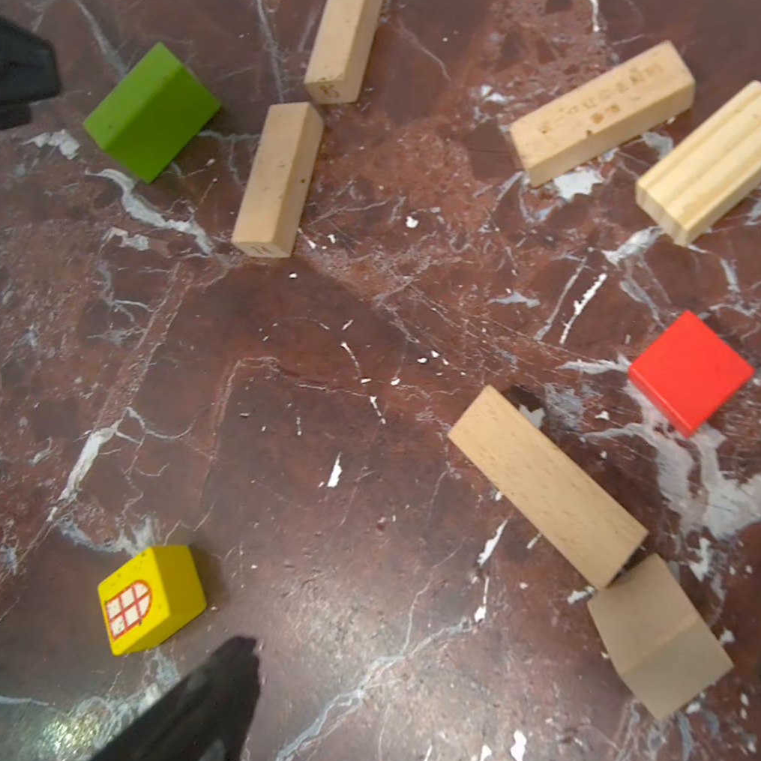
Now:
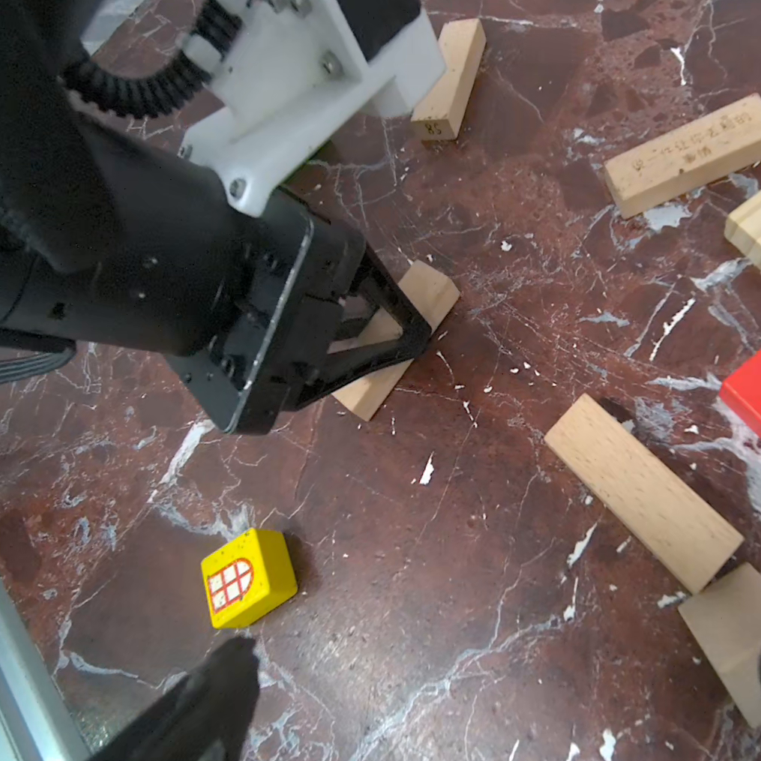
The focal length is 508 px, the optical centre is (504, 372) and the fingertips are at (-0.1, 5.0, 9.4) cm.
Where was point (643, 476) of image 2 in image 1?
[548, 472]
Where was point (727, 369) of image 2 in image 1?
[638, 349]
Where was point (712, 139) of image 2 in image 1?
[621, 95]
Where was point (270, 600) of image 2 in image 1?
[172, 622]
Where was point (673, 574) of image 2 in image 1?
[579, 571]
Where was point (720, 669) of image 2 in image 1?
[625, 664]
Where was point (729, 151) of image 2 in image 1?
[638, 108]
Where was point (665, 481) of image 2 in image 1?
[570, 476]
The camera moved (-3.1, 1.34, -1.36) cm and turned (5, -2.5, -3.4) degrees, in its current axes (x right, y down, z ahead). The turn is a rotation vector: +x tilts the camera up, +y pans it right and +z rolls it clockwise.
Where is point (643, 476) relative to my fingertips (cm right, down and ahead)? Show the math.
Match in image 1: (548, 472)
Lens distortion: small
Without the rotation = (548, 472) rotated by (-5, 2.5, 3.4) degrees = (564, 523)
Parallax in x = 564 - 643 = -79 px
Pixels from centre = 564 - 504 = 60 px
Depth = (focal length * move right - pixels from centre * move ahead) / parallax = (508 * (-3.1) - 60 * (-1.36)) / (-79) = (-1574.8 - (-81.6)) / (-79) = -1493.2 / (-79) = 18.9 cm
Right of the camera: about 5.2 cm
Down from the camera: about 3.6 cm
Offset = (right, down, depth) - fingertips = (5.2, 3.6, 18.9) - (-0.1, 5.0, 9.4) = (5.3, -1.4, 9.5) cm
Is that point where the fingertips would close? no
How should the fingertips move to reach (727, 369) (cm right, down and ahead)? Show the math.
Match in image 1: (638, 349)
Lens distortion: small
Without the rotation = (638, 349) rotated by (-5, 2.5, 3.4) degrees = (662, 402)
Parallax in x = 662 - 727 = -65 px
Pixels from centre = 662 - 504 = 158 px
Depth = (focal length * move right - pixels from centre * move ahead) / parallax = (508 * (-3.1) - 158 * (-1.36)) / (-65) = (-1574.8 - (-214.88)) / (-65) = -1359.92 / (-65) = 20.9 cm
Right of the camera = (x - centre x) * depth / focal length = (727 - 504) * 20.9 / 508 = 9.2 cm
Down from the camera = (y - centre y) * depth / focal length = (369 - 372) * 20.9 / 508 = -0.1 cm
Offset = (right, down, depth) - fingertips = (9.2, -0.1, 20.9) - (-0.1, 5.0, 9.4) = (9.3, -5.1, 11.5) cm
Is that point where the fingertips would close? no
